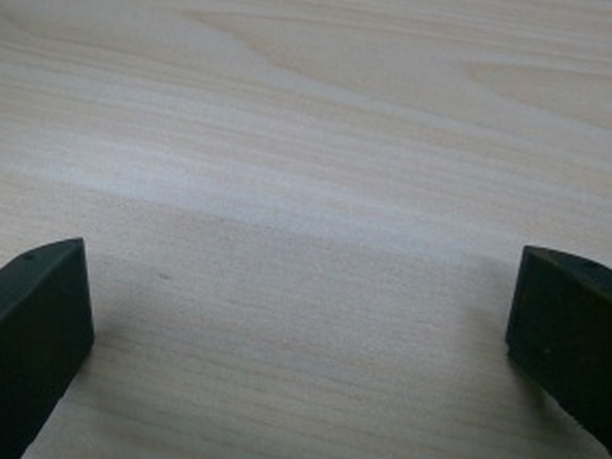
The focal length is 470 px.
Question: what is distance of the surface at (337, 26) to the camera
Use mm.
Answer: roughly 158mm

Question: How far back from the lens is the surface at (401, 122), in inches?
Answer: roughly 5.5in

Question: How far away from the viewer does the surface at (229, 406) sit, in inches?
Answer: roughly 3.8in

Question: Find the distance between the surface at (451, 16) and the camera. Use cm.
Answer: roughly 16.6cm

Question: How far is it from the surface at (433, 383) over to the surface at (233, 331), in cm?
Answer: roughly 4.5cm

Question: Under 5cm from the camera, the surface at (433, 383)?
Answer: no

